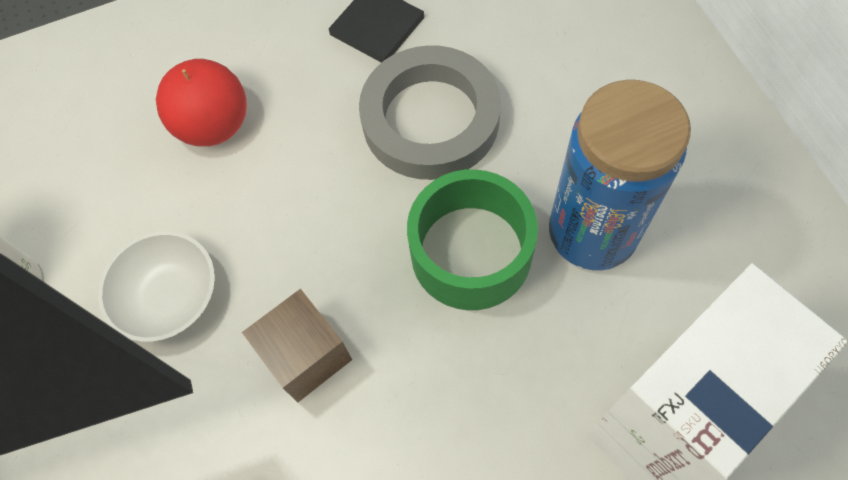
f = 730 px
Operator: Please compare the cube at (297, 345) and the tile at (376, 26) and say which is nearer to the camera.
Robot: The cube
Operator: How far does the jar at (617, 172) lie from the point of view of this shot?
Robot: 0.416 m
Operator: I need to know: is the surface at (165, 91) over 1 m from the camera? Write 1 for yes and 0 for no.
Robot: 0
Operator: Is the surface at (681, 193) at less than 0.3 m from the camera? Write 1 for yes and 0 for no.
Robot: 0
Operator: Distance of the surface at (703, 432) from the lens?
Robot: 0.355 m
